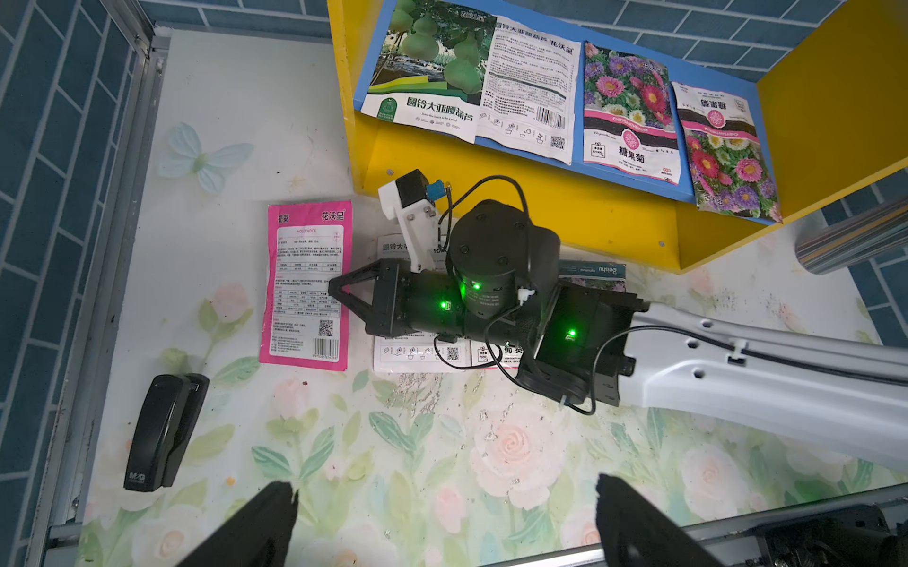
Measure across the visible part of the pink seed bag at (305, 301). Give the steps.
Physical span: about 18.6 cm
Edges: (303, 366), (309, 203)
Apparent span = sqrt((309 - 303)^2 + (366 - 203)^2) = 163 px
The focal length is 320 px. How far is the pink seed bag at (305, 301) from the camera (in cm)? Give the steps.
Depth = focal length * physical span / apparent span = 320 * 18.6 / 163 = 36.5 cm
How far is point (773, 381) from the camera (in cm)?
18.0
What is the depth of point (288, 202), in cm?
42.4
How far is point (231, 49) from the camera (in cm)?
48.5
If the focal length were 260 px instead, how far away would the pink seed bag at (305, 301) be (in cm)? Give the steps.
Depth = focal length * physical span / apparent span = 260 * 18.6 / 163 = 29.7 cm
